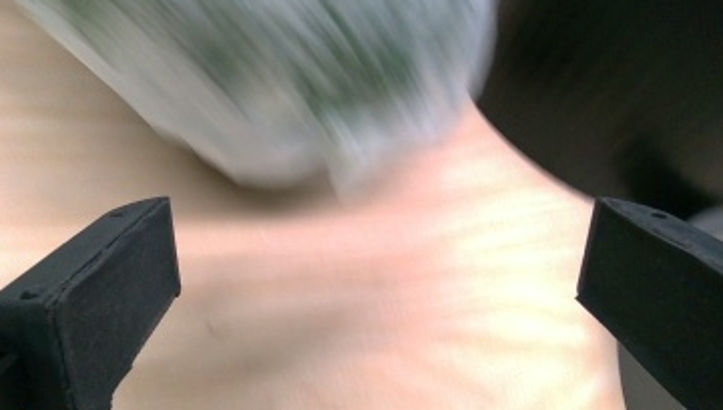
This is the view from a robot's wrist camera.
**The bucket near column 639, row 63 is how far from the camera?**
I'd say 18.9 cm.

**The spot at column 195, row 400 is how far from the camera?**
I'd say 12.2 cm.

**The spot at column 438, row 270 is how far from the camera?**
I'd say 17.9 cm.

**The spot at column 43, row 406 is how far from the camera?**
I'd say 5.8 cm.

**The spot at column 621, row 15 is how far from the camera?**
I'd say 18.3 cm.

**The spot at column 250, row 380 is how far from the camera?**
I'd say 13.0 cm.

